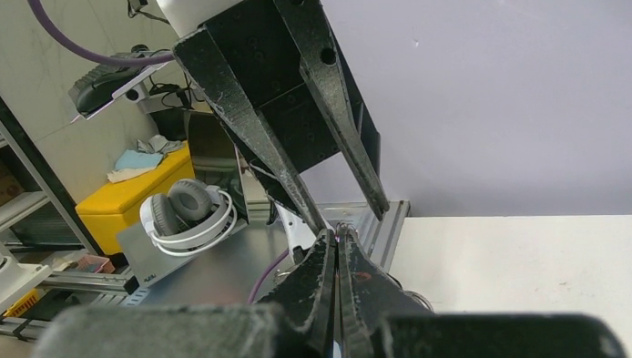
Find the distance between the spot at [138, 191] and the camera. 242.3 cm
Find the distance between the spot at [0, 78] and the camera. 217.4 cm
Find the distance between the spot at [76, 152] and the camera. 249.6 cm
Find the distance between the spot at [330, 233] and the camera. 13.6 cm
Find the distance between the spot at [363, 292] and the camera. 8.4 cm
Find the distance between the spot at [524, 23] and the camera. 56.1 cm
